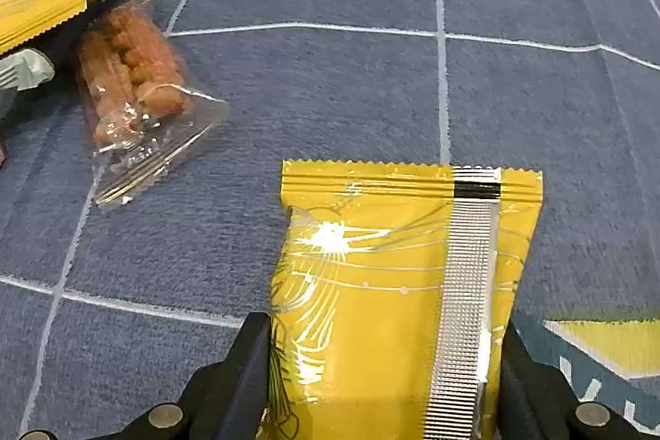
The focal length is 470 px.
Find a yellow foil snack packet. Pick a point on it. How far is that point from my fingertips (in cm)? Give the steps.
Where the fingertips would meet: at (380, 337), depth: about 12.9 cm
Yellow foil snack packet: at (397, 275), depth: about 11.2 cm
Forward = object depth - fingertip depth = 11.2 - 12.9 = -1.7 cm
Right of the fingertips: about 0.4 cm
Down from the fingertips: about -2.0 cm
Distance = sqrt(forward^2 + right^2 + down^2) = sqrt((-1.7)^2 + 0.4^2 + (-2.0)^2) = 2.7 cm
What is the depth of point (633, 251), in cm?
13.5
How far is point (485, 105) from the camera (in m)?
0.165
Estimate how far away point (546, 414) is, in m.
0.075
